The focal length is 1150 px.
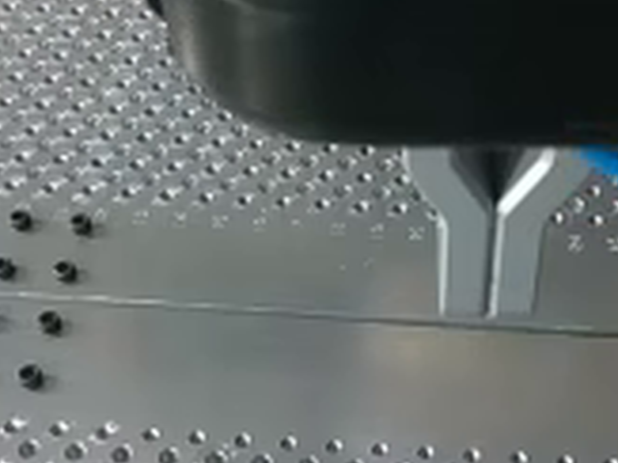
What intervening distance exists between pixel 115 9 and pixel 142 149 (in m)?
0.121

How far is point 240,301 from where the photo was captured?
0.552 m

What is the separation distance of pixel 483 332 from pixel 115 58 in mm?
276

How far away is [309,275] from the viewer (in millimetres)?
561

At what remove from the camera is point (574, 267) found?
55.7cm

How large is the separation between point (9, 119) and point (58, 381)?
0.177 meters

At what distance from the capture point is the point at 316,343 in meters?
0.535

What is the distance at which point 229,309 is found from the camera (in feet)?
1.804

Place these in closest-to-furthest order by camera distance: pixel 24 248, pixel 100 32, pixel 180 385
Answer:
pixel 180 385 < pixel 24 248 < pixel 100 32

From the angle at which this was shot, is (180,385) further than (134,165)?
No

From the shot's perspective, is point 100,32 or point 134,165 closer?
point 134,165

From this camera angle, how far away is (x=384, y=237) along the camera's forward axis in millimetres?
574

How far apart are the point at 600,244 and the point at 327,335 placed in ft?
0.479

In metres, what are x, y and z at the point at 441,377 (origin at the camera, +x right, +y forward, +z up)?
(0.060, 0.520, -0.066)

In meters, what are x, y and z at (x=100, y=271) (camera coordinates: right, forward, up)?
(-0.101, 0.569, -0.019)

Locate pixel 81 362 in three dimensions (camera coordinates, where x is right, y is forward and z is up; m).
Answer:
(-0.103, 0.534, -0.059)

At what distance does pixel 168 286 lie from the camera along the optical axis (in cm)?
56.0

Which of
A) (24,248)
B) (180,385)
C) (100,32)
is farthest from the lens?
(100,32)

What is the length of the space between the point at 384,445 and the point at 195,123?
0.734ft

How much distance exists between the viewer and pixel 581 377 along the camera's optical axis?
0.516m

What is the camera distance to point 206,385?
523mm

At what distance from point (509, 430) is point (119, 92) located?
0.294 m

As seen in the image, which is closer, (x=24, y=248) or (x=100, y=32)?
(x=24, y=248)
